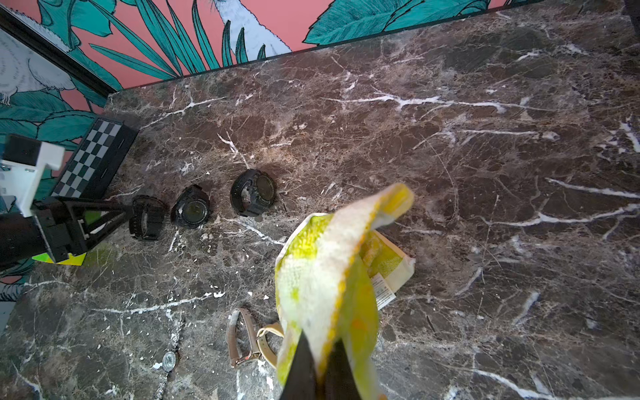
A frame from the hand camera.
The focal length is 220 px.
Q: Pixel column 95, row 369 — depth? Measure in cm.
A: 38.7 cm.
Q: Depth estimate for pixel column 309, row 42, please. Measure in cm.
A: 48.5 cm.
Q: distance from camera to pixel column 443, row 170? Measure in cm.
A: 30.9 cm.
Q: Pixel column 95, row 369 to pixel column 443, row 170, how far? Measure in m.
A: 0.643 m.
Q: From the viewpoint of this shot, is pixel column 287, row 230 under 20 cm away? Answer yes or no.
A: No.
